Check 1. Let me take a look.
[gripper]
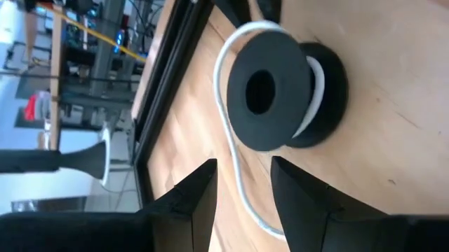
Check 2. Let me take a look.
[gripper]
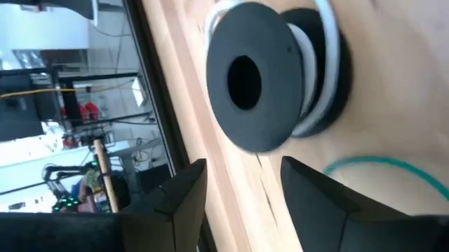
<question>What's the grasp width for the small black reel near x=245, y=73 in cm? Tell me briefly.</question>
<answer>That'd be about 5.3 centimetres.</answer>
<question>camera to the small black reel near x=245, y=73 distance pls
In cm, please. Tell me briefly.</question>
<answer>11.3 centimetres, roughly.</answer>
